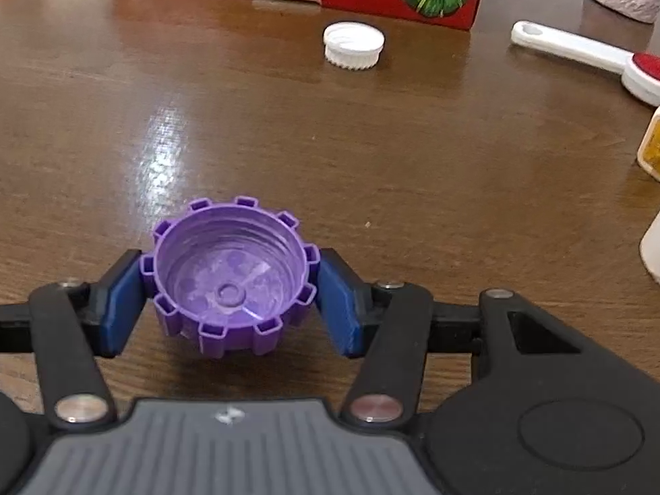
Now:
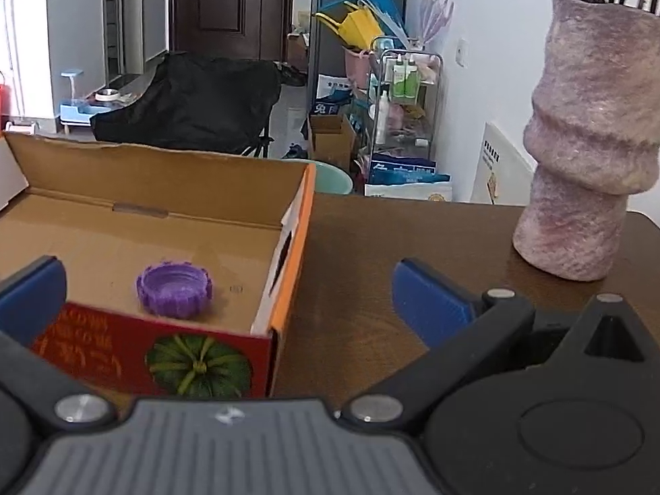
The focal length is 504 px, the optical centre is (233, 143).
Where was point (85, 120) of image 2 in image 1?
out of view
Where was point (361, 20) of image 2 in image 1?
out of view
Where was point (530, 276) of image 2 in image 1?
[602, 9]
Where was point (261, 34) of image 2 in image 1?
out of view
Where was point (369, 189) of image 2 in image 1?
hidden
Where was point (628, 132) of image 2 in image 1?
out of view
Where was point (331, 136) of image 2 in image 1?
out of view
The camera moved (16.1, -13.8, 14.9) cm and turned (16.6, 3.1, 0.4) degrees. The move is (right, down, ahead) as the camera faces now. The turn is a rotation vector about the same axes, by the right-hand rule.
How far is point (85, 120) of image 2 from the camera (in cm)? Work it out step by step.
Match in image 1: out of view, so can't triangulate
Depth by eye ~ 276.5 cm
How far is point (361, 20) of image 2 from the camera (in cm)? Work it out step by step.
Match in image 1: out of view, so can't triangulate
Depth by eye ~ 243.0 cm
